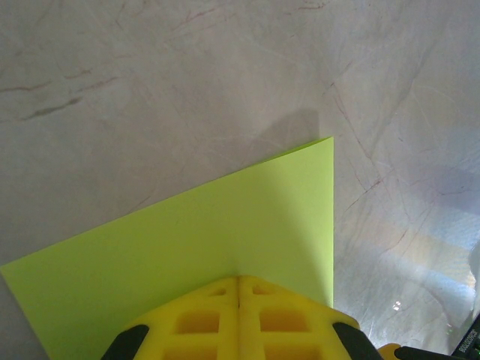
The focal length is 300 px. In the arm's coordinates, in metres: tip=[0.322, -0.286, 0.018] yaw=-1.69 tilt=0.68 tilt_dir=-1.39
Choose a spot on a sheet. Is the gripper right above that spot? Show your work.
Sheet: pixel (225, 232)
Spot straight below the gripper: (235, 290)
Error right in the image ≈ -0.005 m
Error up in the image ≈ 0.022 m
Image right, in the arm's axes = (cos(yaw), sin(yaw)) = (cos(-1.69), sin(-1.69)) = (-0.119, -0.993)
Image up, in the arm's axes = (-sin(yaw), cos(yaw)) = (0.993, -0.119)
Move = error right × image right + error up × image up = -0.005 × (-0.119, -0.993) + 0.022 × (0.993, -0.119) = (0.022, 0.002) m
New position = tip + move = (0.322, -0.286) + (0.022, 0.002) = (0.344, -0.284) m
Distance to move = √(0.022² + 0.002²) = 0.022 m
Lined up (within 0.02 m)? 0.022 ≥ 0.02, so no
